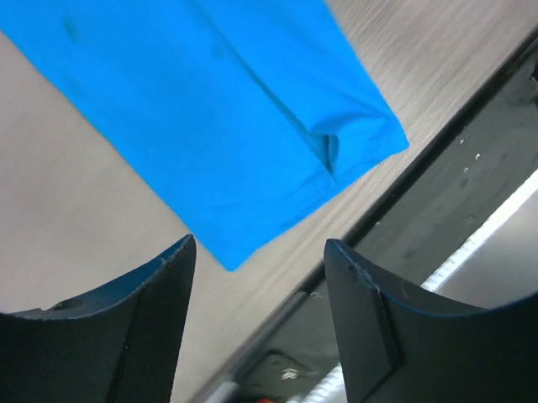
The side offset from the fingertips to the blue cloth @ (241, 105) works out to 2.1 cm to the left.
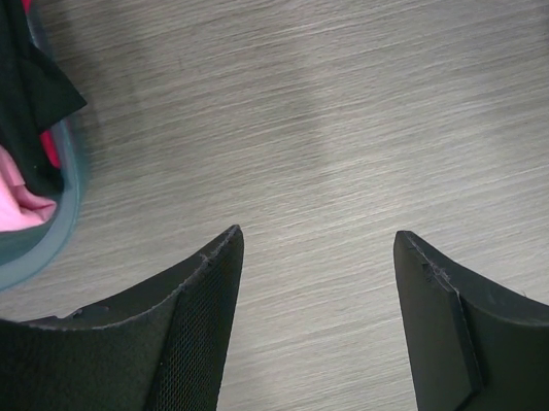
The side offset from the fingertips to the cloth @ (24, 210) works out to 19.4 cm to the left.
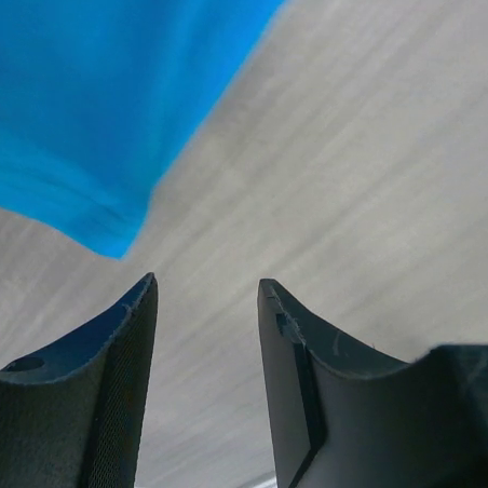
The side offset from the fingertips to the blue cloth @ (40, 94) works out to 5.5 cm to the left.
